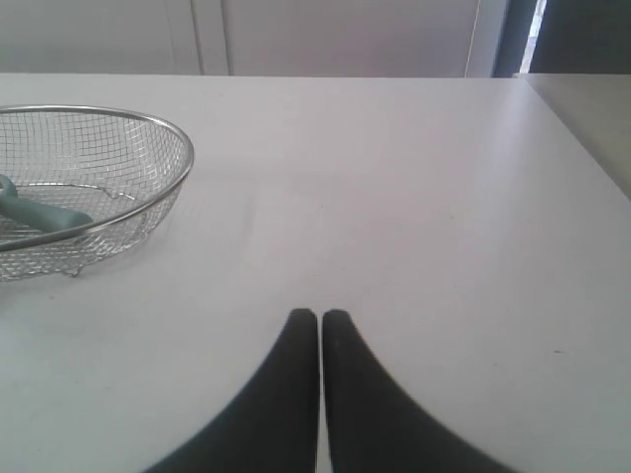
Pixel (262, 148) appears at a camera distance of 53 cm.
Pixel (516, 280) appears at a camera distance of 36 cm.
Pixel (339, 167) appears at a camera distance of 50 cm.
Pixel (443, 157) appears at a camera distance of 51 cm.
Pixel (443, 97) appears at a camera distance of 65 cm.
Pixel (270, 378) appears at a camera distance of 9 cm.
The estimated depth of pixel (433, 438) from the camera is 7 cm.
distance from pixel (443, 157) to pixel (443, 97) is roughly 17 cm
